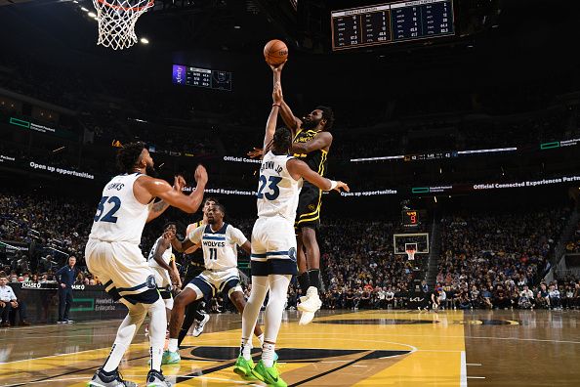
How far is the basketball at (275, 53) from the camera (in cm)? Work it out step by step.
Edges: (275, 39), (275, 67)
Real size ≈ 29.4 cm
Size in the image = 67 - 39 = 28 px
Focal length ≈ 520 px
Depth = focal length × real size / size in the image = 520 × 29.4 / 28 = 546.0 cm
